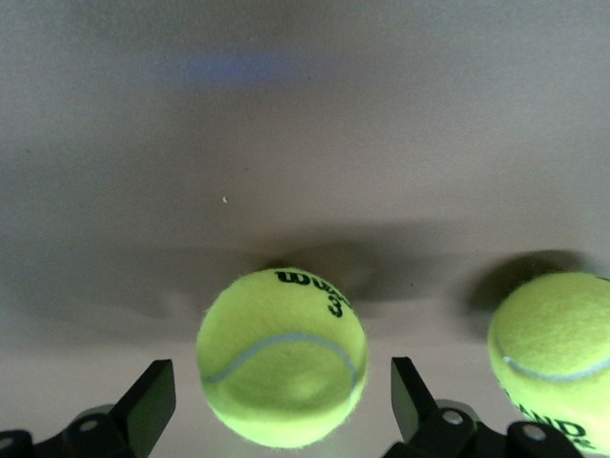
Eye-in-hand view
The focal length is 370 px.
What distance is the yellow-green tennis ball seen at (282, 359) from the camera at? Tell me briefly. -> 11.9 cm from the camera.
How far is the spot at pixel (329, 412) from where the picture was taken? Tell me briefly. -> Looks like 12.4 cm.
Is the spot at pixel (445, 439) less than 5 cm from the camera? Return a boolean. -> False
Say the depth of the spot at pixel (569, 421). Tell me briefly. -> Close to 12.5 cm.
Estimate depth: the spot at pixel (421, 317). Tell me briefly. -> Estimated at 18.0 cm.
